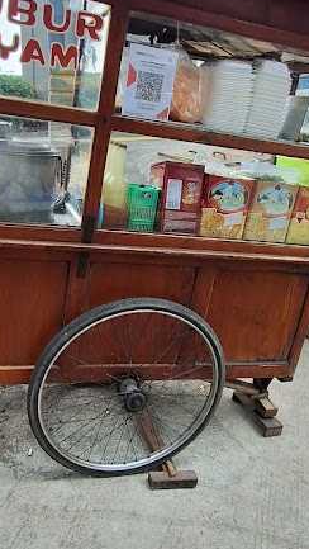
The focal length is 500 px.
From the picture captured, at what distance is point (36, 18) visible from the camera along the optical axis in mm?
1709

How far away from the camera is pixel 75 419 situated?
271cm

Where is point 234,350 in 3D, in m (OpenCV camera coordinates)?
(0.40, 0.38, 2.54)

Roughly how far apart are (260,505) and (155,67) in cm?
194

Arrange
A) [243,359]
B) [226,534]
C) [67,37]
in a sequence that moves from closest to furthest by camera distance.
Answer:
[67,37] → [226,534] → [243,359]

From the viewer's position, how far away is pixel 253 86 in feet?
6.82

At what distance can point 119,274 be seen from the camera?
7.12 ft

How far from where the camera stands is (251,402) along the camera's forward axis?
299 centimetres

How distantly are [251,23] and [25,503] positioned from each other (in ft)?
7.03

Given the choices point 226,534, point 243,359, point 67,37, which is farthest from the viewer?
point 243,359

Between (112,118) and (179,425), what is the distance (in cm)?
171

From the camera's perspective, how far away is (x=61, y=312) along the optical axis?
2.14 m

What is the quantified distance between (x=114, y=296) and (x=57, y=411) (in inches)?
36.7

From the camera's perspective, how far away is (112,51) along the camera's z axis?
1.80 metres

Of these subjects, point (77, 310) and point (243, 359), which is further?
point (243, 359)

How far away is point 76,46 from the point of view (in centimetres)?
181

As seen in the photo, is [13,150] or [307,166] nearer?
[13,150]

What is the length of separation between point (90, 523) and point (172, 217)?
1317mm

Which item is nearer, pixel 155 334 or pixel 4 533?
pixel 4 533

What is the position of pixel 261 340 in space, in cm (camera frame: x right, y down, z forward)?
(54, 33, 256)

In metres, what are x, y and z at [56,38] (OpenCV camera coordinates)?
(-0.35, -0.84, 1.77)

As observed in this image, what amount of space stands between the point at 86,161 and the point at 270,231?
0.92m

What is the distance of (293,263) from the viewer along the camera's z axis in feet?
7.80
